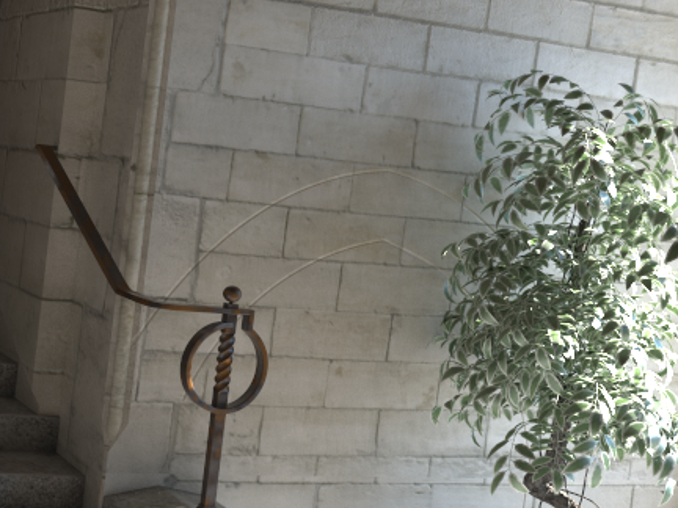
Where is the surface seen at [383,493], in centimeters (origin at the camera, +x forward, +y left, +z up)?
(397, -12, -67)

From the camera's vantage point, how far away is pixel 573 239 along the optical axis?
145 inches

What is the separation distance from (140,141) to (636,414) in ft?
4.55

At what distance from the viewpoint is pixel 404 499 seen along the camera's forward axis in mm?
4007

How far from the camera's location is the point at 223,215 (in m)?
3.63

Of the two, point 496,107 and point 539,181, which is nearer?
point 539,181

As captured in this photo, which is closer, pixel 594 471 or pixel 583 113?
pixel 594 471

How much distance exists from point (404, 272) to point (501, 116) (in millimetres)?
507

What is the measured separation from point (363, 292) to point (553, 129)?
2.52 ft

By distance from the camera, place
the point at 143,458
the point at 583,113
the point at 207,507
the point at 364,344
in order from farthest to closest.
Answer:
the point at 583,113, the point at 364,344, the point at 143,458, the point at 207,507

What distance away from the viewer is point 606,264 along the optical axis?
139 inches

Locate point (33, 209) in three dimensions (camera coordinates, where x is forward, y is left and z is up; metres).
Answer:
(3.94, 0.88, 0.13)

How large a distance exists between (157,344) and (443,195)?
3.07 ft

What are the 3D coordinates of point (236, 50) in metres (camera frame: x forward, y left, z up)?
(3.59, 0.27, 0.53)

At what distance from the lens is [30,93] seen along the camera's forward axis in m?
4.05

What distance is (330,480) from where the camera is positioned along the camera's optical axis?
3882 millimetres

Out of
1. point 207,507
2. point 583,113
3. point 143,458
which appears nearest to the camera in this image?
point 207,507

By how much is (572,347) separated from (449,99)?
0.77m

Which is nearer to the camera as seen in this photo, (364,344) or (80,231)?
(80,231)

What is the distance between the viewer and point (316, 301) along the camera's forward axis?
3792mm

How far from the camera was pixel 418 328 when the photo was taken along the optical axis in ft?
13.0

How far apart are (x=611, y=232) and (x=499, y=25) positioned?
0.73 metres

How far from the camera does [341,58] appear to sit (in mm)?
3744
